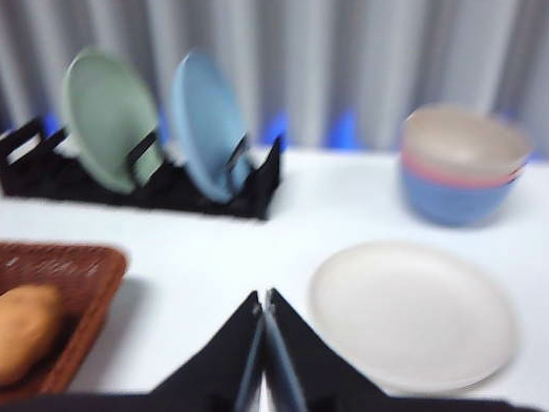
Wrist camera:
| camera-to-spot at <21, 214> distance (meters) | 0.663 |
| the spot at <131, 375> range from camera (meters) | 0.427 |
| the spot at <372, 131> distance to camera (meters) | 0.818 |
